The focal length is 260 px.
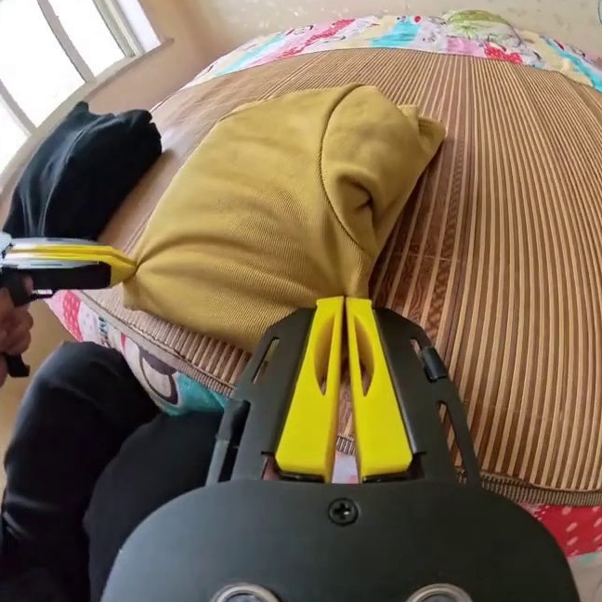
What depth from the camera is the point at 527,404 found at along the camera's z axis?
0.335 ft

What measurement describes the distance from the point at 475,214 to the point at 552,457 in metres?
0.182

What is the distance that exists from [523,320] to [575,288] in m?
0.057

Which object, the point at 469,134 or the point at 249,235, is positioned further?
the point at 469,134

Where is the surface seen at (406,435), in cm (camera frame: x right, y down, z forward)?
(2.8, 3.6, 6.1)

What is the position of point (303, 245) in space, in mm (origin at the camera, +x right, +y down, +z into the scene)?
(1, -32, 148)

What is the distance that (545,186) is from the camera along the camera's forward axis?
6.30 inches

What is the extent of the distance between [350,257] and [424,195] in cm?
11.3

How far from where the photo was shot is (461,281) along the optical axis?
0.496 ft

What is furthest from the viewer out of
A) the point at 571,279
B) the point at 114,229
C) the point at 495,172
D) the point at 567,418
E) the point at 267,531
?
the point at 114,229

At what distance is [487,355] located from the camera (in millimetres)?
124

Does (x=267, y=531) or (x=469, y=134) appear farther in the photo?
(x=469, y=134)

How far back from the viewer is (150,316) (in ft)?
0.773

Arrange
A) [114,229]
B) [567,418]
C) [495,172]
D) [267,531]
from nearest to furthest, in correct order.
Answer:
[267,531] → [567,418] → [495,172] → [114,229]

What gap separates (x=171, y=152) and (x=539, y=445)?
0.656 meters

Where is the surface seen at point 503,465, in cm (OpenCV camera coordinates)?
(10.4, 8.8, 9.3)

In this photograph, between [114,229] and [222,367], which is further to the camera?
[114,229]

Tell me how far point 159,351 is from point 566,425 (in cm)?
30.1

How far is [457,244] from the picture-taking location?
16.4 centimetres

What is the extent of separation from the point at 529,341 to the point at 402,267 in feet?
0.323

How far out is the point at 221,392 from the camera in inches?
6.88

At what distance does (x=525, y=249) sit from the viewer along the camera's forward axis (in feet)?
0.471

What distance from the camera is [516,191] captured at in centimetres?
16.7
